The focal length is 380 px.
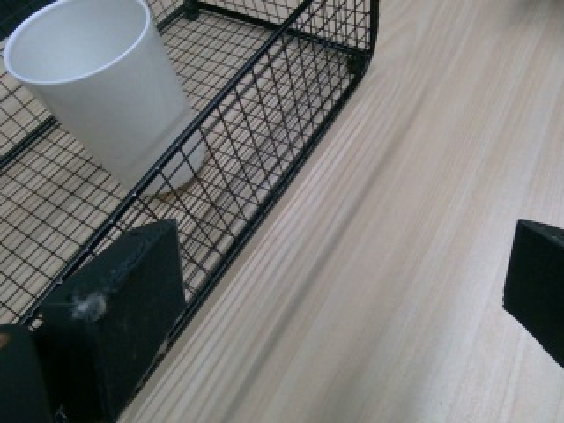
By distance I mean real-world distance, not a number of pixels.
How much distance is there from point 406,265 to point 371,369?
0.06 meters

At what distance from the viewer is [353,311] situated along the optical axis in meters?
0.21

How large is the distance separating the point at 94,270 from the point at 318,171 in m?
0.21

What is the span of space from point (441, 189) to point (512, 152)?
6.0 centimetres

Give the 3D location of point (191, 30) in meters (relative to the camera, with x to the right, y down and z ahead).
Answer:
(-0.086, -0.172, 0.368)

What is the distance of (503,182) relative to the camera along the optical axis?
9.49 inches

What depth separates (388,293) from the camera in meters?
0.22

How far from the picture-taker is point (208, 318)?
225mm

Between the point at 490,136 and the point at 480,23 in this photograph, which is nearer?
the point at 490,136

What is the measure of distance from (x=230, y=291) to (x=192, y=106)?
0.16 metres

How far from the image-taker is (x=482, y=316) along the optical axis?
0.663 ft

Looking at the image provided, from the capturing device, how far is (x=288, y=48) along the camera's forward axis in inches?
13.15

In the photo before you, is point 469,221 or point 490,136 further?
point 490,136

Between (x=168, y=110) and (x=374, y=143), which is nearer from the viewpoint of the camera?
(x=168, y=110)

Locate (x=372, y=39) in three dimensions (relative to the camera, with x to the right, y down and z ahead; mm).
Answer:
(72, -135, 294)

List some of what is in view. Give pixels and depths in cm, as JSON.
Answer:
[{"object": "cup", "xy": [103, 87], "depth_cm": 18.0}]

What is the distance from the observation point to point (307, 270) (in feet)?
0.76

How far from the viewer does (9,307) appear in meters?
0.24
